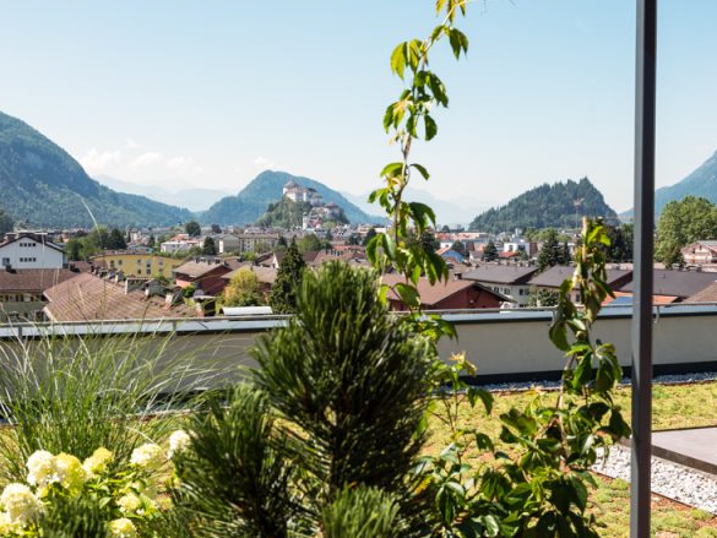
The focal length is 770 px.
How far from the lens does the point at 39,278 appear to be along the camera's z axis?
217 inches

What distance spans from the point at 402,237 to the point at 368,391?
2.35 ft

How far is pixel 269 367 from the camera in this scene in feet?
3.14

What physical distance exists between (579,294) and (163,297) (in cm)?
229

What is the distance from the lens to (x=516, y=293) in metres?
53.7

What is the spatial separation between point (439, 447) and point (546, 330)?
4.18 m

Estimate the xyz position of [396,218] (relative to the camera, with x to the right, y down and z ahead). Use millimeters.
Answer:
(82, -108, 1645)

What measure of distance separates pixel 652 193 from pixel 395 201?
2.87ft

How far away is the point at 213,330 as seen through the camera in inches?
289

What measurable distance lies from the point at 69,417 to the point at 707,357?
347 inches

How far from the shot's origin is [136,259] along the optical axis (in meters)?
56.6

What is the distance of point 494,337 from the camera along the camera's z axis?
8.65 metres

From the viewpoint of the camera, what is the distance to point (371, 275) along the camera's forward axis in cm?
99

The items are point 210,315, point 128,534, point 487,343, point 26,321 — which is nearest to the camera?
point 128,534

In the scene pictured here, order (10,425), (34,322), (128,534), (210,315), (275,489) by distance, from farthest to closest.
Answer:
(210,315)
(34,322)
(10,425)
(128,534)
(275,489)

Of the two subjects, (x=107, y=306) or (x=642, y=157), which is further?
(x=107, y=306)

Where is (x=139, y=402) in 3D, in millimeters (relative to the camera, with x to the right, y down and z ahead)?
(-794, 484, 2783)

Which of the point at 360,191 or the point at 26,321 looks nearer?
the point at 360,191

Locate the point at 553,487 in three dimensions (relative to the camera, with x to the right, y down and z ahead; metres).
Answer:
(0.43, 0.48, 1.69)

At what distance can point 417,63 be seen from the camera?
1.69 meters

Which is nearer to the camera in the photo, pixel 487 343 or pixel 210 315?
pixel 210 315

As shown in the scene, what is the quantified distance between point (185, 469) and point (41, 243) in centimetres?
5868

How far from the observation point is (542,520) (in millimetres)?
1671
